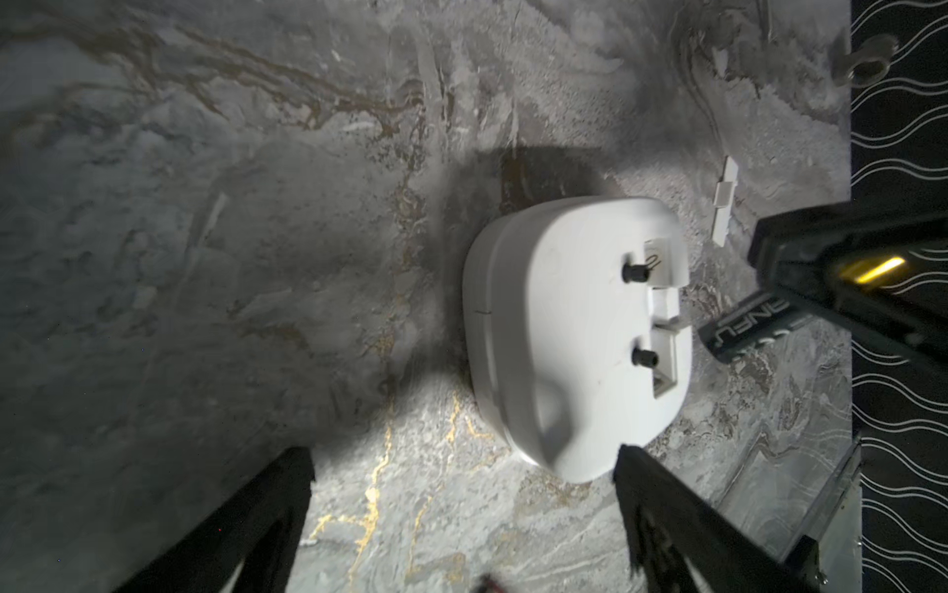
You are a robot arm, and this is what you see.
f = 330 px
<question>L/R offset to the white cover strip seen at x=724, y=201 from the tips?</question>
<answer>Compared with the fingertips, the white cover strip seen at x=724, y=201 sits off to the side by 17 cm right.</answer>
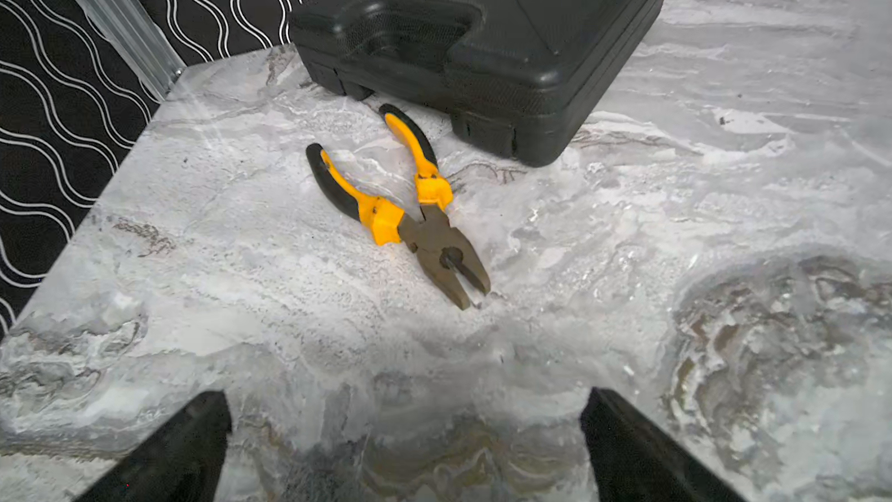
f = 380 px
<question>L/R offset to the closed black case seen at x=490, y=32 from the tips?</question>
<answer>Compared with the fingertips, the closed black case seen at x=490, y=32 sits off to the side by 5 cm right.</answer>
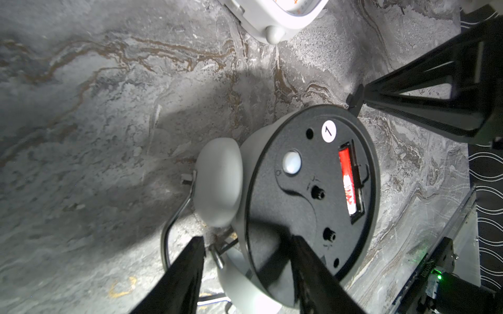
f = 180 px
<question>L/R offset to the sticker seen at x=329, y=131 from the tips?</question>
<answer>Compared with the fingertips, the sticker seen at x=329, y=131 sits off to the side by 5 cm right.</answer>
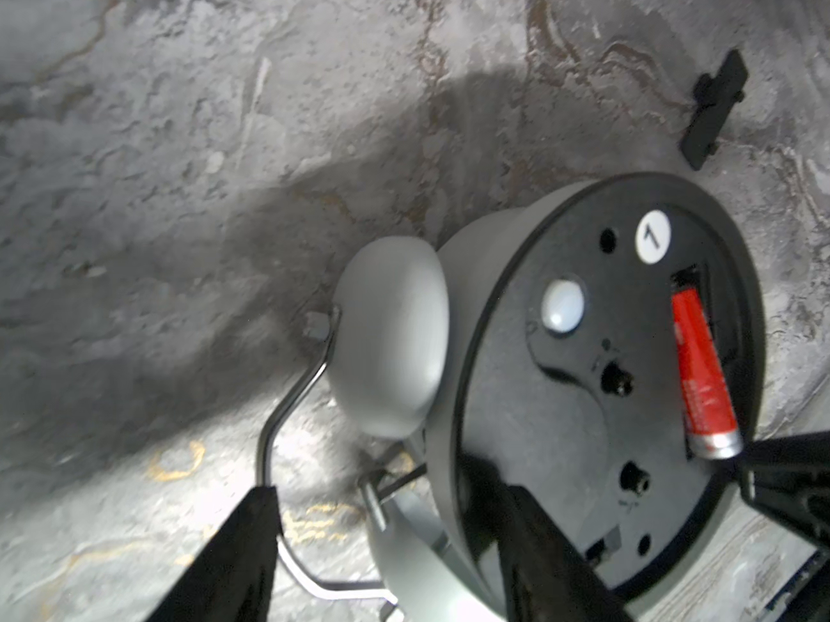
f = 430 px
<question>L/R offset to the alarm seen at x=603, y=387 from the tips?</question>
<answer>Compared with the fingertips, the alarm seen at x=603, y=387 sits off to the side by 5 cm right.</answer>
